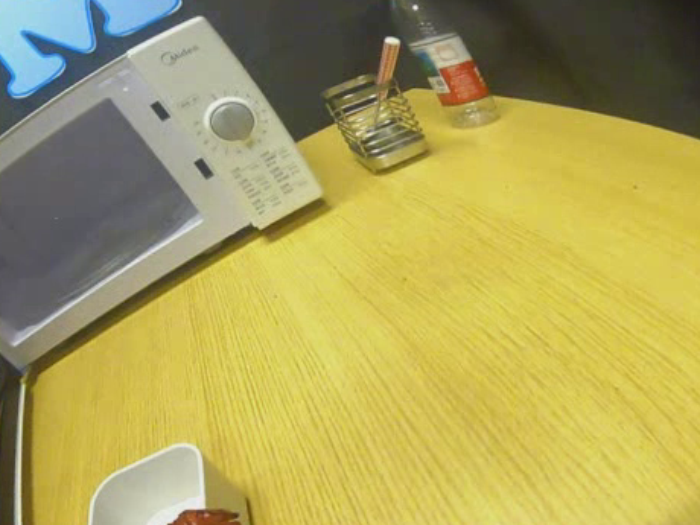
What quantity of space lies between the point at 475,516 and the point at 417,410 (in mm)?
71

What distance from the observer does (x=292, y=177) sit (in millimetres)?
447

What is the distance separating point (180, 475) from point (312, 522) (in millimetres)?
71

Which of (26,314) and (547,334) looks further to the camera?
(26,314)

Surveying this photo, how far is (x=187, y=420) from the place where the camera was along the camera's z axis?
287 millimetres

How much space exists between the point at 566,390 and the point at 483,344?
57 mm

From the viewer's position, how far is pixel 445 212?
0.388 meters

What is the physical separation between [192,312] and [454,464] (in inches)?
11.10

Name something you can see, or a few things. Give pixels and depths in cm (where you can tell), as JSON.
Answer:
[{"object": "white microwave", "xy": [222, 143], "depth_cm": 41.3}, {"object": "round wooden table", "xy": [493, 393], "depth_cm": 22.5}, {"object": "plastic water bottle", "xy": [442, 58]}, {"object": "white rectangular dish", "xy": [146, 507], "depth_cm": 20.5}]

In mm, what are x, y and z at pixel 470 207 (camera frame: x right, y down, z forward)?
(94, -52, 380)

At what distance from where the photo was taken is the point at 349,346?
0.293 m

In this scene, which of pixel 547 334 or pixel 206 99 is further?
pixel 206 99

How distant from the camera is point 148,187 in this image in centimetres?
42.5

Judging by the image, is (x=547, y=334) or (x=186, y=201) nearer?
(x=547, y=334)

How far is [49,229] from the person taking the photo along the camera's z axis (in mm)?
406

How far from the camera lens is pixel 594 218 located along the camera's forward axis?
31.3 cm

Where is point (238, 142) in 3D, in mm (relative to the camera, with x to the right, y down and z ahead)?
(-89, -123, 416)

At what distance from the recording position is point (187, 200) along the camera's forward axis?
440 millimetres
